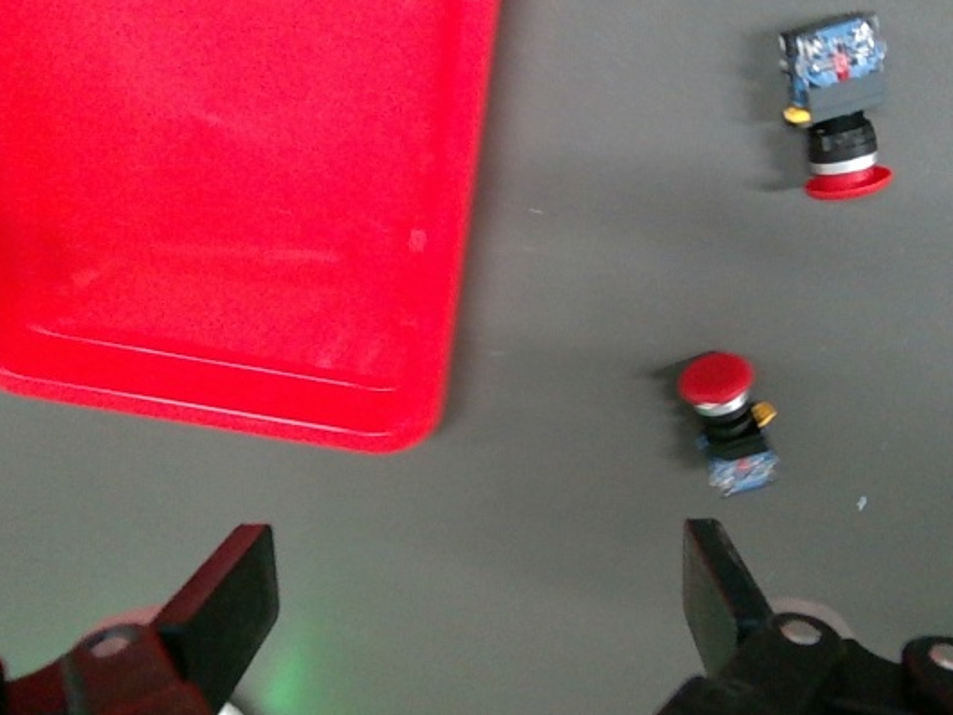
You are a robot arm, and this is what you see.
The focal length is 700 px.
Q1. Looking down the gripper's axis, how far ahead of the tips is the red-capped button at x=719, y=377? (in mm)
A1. 208 mm from the fingertips.

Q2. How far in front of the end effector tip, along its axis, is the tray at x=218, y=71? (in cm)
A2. It's 18.0 cm.

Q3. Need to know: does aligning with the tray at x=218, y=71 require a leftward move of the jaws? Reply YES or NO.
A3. YES

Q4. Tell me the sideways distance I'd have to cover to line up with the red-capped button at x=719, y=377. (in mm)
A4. 113 mm right, approximately.

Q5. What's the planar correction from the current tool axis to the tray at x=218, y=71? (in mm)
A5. You'd move 136 mm left and 158 mm up.

